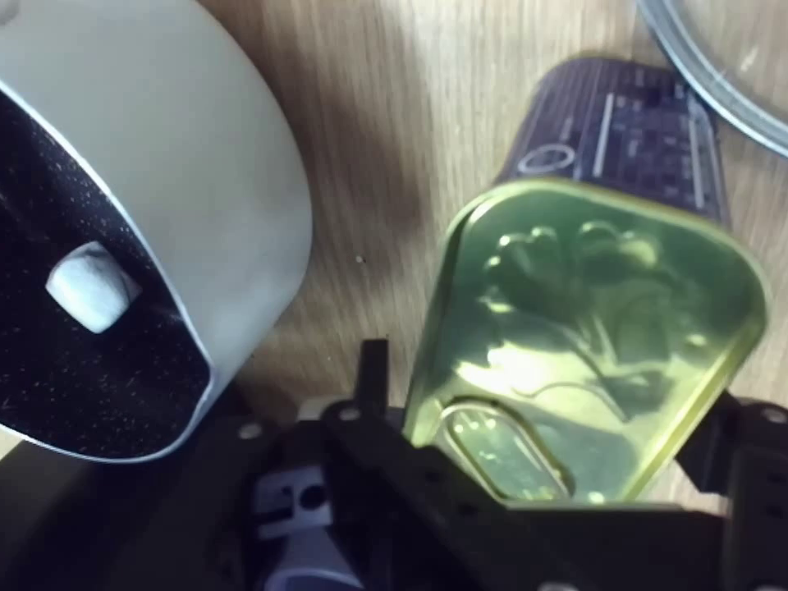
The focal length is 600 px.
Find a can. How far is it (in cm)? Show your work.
Position in the image: (593, 331)
Endpoints: (463, 210), (732, 376)
Apparent size = √((732 − 463)² + (376 − 210)²) = 316 px
True size ≈ 6.1 cm
Depth = focal length × true size ÷ apparent size = 600 × 6.1 ÷ 316 = 11.6 cm
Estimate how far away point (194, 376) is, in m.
0.245
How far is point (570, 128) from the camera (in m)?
0.129
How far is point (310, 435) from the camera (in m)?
0.120
